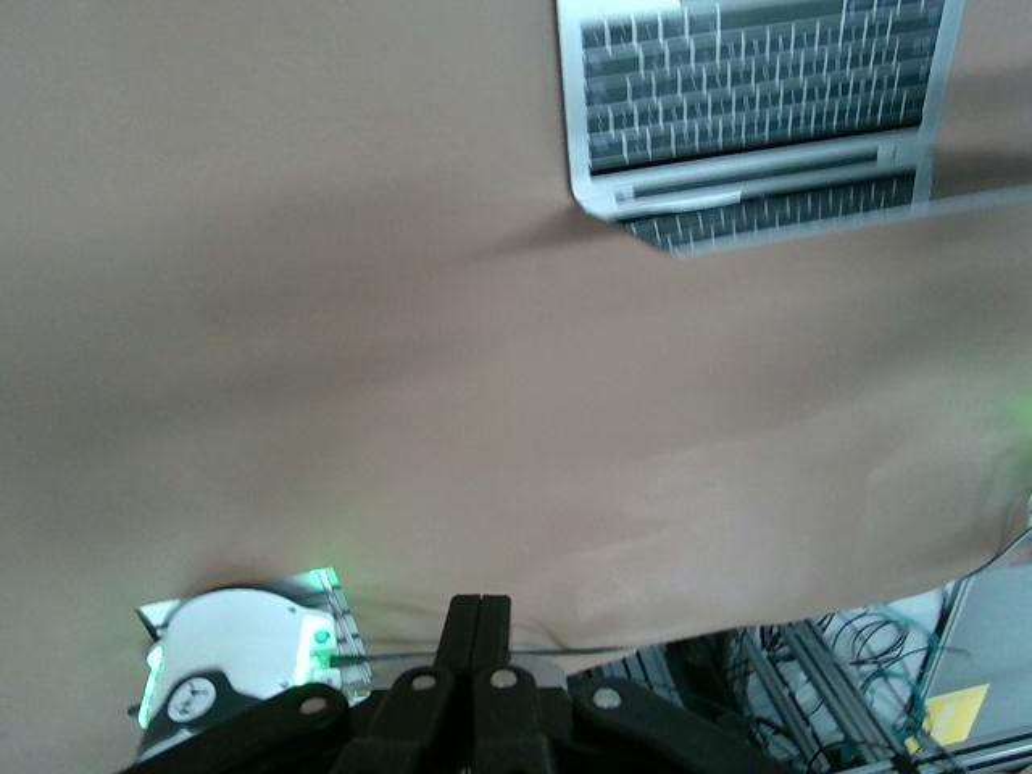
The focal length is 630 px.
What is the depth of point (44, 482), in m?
0.533
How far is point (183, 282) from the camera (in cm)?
46.8
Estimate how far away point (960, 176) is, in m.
0.529
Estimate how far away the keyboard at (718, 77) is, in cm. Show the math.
Real span ≈ 27.0 cm
Endpoints: (587, 98), (934, 45)
Apparent span = √((934 - 587)² + (98 - 45)²) = 351 px
Depth = focal length × real span / apparent span = 630 × 27.0 / 351 = 48.5 cm
